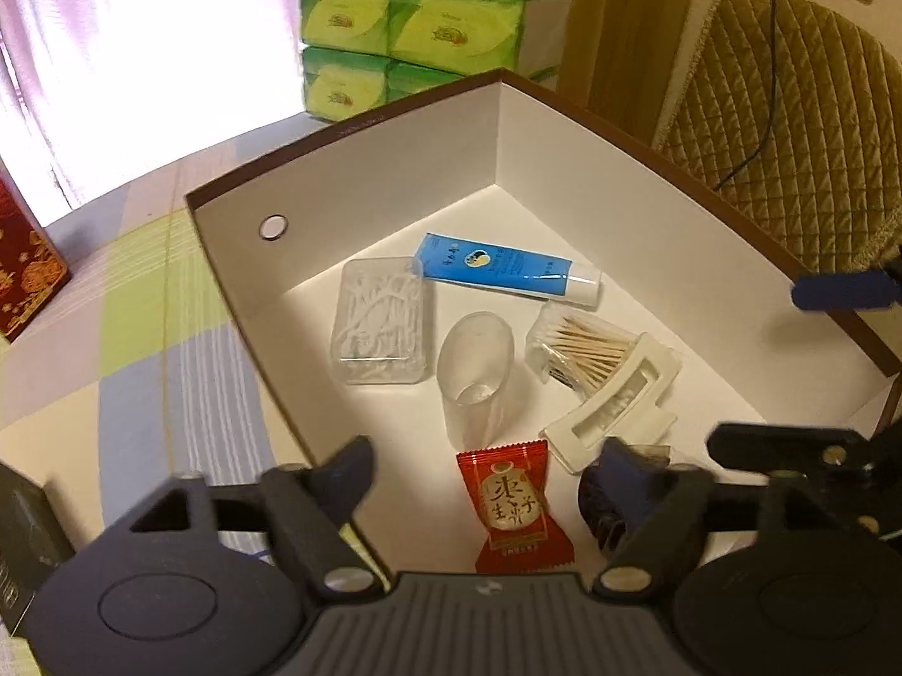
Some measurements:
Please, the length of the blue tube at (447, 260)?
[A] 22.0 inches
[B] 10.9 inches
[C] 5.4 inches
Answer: C
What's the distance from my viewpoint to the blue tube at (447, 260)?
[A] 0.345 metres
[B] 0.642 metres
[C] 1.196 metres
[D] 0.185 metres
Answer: A
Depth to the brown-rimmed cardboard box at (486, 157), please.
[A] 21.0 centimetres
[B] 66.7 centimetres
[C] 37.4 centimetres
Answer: C
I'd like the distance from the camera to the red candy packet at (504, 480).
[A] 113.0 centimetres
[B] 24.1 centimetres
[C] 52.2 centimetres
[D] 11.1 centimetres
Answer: B
